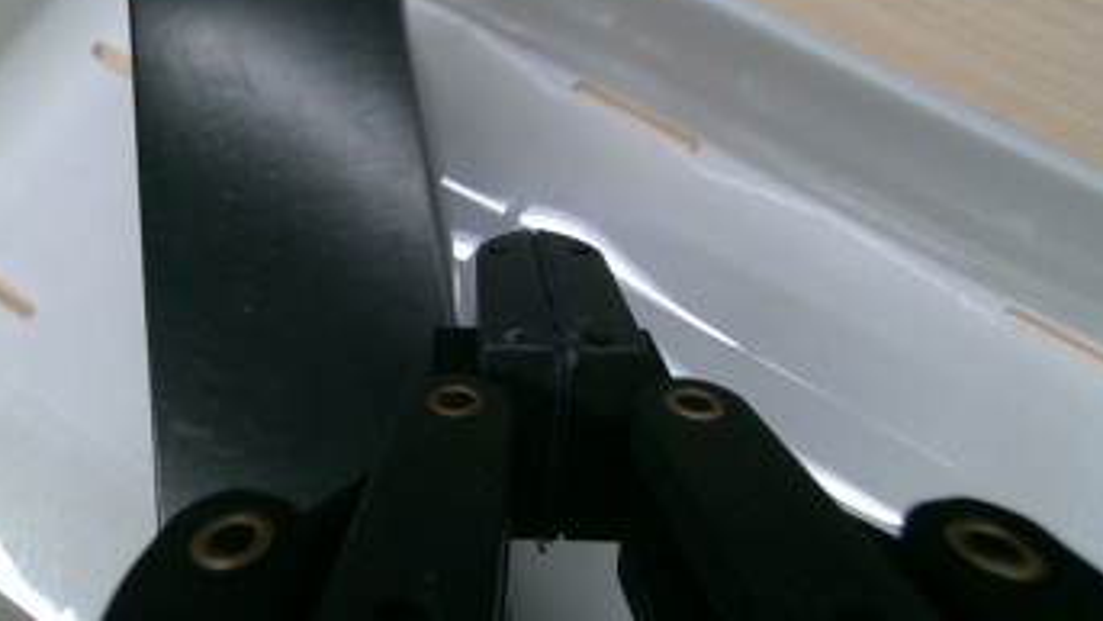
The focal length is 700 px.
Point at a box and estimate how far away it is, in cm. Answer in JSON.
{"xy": [268, 172], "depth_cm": 12.1}
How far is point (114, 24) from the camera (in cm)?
19.1
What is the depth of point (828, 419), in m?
0.157
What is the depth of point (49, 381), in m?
0.165
